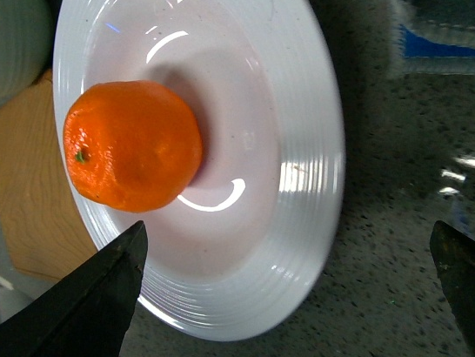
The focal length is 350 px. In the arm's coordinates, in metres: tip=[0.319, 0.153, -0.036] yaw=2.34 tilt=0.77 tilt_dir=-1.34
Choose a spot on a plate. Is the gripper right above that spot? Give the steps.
Plate: at (210, 19)
Going straight down, the gripper lands at: (329, 205)
Error right in the picture ≈ -0.079 m
Error up in the picture ≈ 0.075 m
Picture right, in the arm's axes = (cos(yaw), sin(yaw)) = (cos(2.34), sin(2.34)) = (-0.696, 0.718)
Picture up, in the arm's axes = (-sin(yaw), cos(yaw)) = (-0.718, -0.696)
Move = error right · picture right + error up · picture up = -0.079 · (-0.696, 0.718) + 0.075 · (-0.718, -0.696) = (0.001, -0.109) m
Goal = tip + move = (0.319, 0.153) + (0.001, -0.109) = (0.320, 0.044) m
Distance to move = √(0.001² + (-0.109)²) = 0.109 m
Lined up (within 0.02 m)? 0.109 ≥ 0.02, so no
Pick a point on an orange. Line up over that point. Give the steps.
Orange: at (134, 147)
Going straight down, the gripper lands at: (329, 205)
Error right in the picture ≈ -0.090 m
Error up in the picture ≈ 0.013 m
Picture right, in the arm's axes = (cos(yaw), sin(yaw)) = (cos(2.34), sin(2.34)) = (-0.696, 0.718)
Picture up, in the arm's axes = (-sin(yaw), cos(yaw)) = (-0.718, -0.696)
Move = error right · picture right + error up · picture up = -0.090 · (-0.696, 0.718) + 0.013 · (-0.718, -0.696) = (0.053, -0.074) m
Goal = tip + move = (0.319, 0.153) + (0.053, -0.074) = (0.372, 0.079) m
Distance to move = √(0.053² + (-0.074)²) = 0.091 m
Lined up before moving (within 0.02 m)? 0.091 ≥ 0.02, so no
